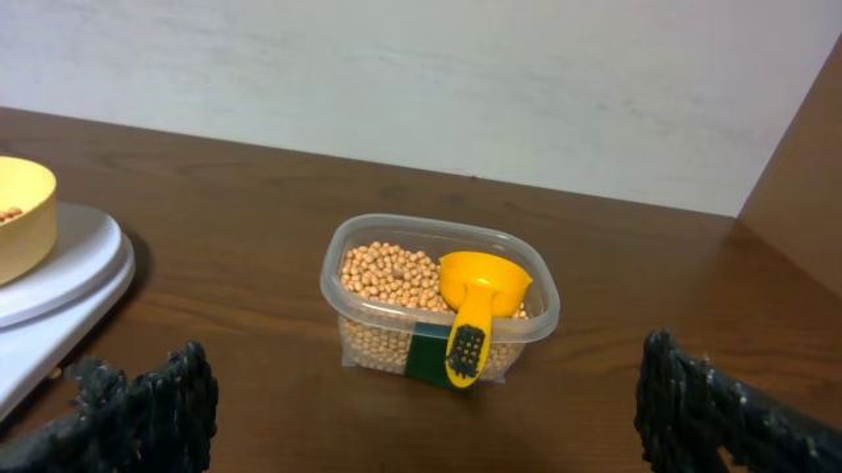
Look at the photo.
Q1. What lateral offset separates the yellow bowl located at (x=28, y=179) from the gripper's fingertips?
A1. Left: 27.8 centimeters

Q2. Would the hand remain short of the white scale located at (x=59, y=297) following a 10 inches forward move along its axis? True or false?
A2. False

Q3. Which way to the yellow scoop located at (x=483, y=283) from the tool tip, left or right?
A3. Right

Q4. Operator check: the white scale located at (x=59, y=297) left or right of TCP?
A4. Left

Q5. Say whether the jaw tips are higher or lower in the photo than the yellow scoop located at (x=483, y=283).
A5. Lower

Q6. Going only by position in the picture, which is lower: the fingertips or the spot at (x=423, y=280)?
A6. The fingertips

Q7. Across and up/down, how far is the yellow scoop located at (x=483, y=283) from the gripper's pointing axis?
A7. Right: 4.5 centimeters, down: 8.2 centimeters

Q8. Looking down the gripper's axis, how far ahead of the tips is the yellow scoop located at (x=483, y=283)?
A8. Approximately 18.4 centimeters

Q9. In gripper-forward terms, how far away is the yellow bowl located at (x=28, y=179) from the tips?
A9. Approximately 21.6 centimeters

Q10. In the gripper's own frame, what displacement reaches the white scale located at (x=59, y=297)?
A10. Left: 22.5 centimeters, down: 7.5 centimeters, forward: 15.1 centimeters

